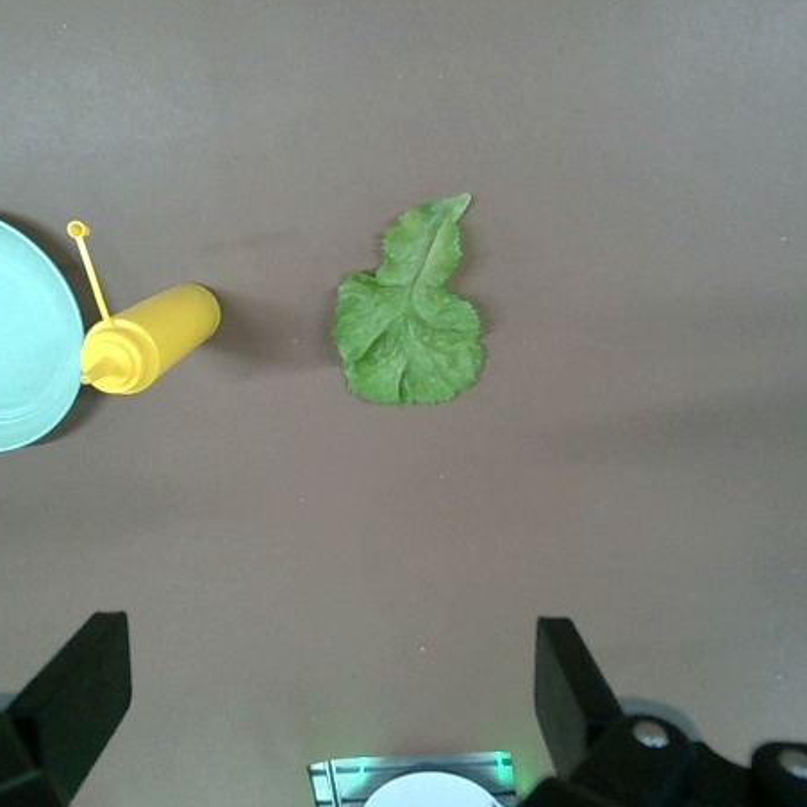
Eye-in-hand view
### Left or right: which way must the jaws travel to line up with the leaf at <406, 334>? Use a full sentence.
To line up with the leaf at <406, 334>, the gripper must shift right.

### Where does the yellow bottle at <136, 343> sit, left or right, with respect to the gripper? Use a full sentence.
Relative to the end effector, the yellow bottle at <136, 343> falls on the left.

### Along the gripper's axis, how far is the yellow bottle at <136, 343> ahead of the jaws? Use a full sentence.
The forward distance from the fingertips along the gripper's pointing direction to the yellow bottle at <136, 343> is 0.252 meters.

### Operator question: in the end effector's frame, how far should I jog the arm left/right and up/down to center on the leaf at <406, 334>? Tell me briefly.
It's 0.031 meters to the right and 0.053 meters up.

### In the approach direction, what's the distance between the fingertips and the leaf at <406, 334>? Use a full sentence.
Only counting the approach direction, the leaf at <406, 334> is forward of the fingertip plane by 0.377 meters.

